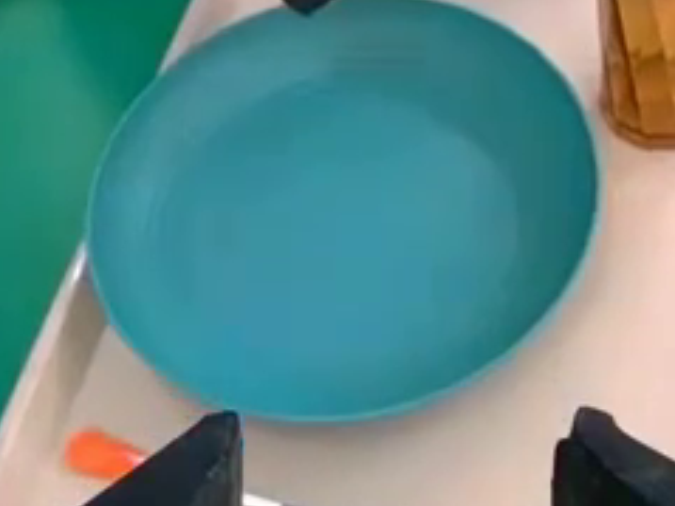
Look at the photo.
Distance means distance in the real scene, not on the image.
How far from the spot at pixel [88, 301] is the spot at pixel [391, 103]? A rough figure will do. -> 19 cm
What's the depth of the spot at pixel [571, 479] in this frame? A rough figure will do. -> 10 cm
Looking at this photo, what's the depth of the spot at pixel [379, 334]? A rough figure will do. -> 42 cm
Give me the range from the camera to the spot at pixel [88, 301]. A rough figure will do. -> 46 cm
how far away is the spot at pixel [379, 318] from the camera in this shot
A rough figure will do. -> 43 cm
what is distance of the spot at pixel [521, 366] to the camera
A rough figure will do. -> 41 cm
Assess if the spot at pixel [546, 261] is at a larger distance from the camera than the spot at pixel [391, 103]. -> no
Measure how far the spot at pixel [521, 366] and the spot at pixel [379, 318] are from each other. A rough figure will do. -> 7 cm
